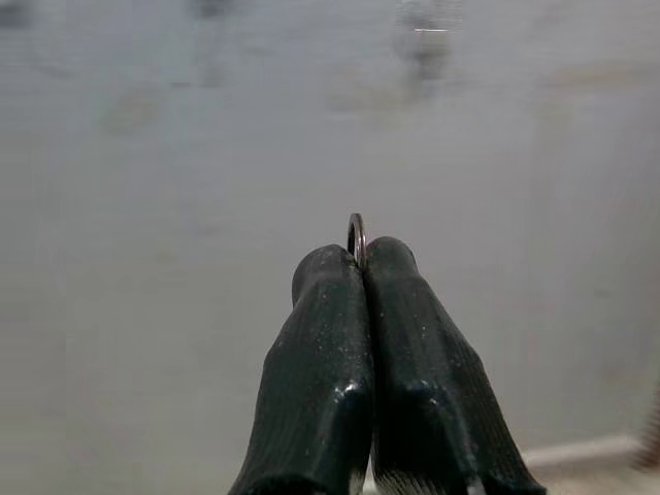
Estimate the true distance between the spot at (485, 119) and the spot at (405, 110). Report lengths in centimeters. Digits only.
10.4
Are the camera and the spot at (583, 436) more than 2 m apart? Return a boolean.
False
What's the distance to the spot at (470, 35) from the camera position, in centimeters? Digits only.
47.4
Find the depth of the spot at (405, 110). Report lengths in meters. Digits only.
0.506
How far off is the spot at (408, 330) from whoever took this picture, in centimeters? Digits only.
6.5
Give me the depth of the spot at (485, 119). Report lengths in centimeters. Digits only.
52.1
